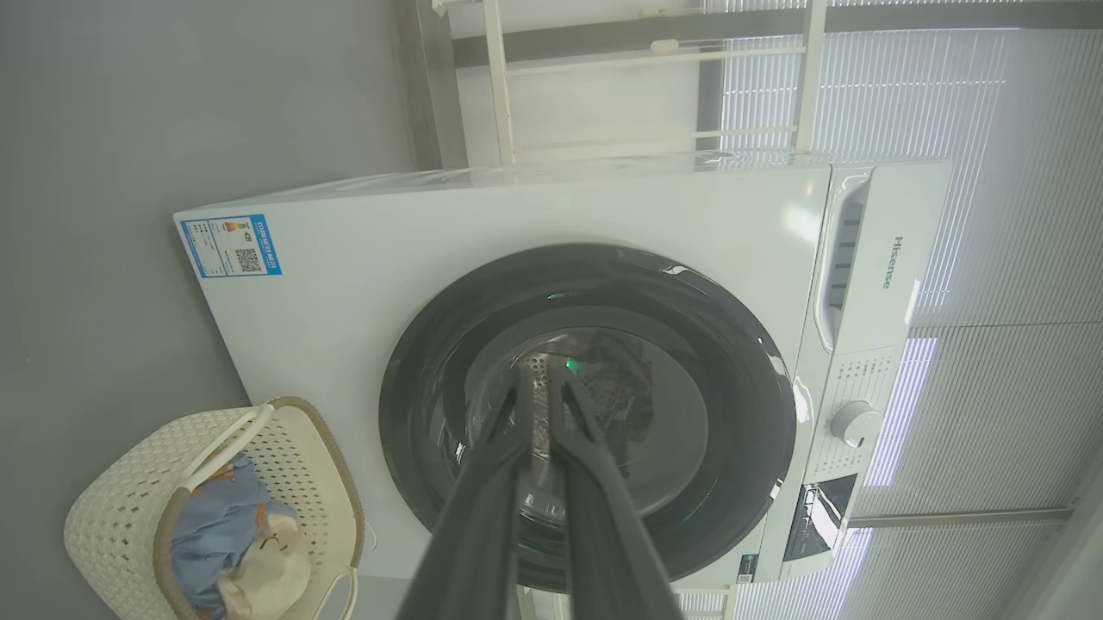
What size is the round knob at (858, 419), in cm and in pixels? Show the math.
Real size ≈ 5.0 cm
Endpoints: (842, 440), (870, 406)
Size in pixels = √((870 - 842)² + (440 - 406)²) = 44 px
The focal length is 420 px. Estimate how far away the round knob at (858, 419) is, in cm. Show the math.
Depth = focal length · real size / size in pixels = 420 · 5.0 / 44 = 47.7 cm
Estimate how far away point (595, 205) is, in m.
0.400
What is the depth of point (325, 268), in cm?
44.6
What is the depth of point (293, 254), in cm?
44.3
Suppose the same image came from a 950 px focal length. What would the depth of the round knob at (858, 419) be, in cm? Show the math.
Depth = focal length · real size / size in pixels = 950 · 5.0 / 44 = 108.0 cm
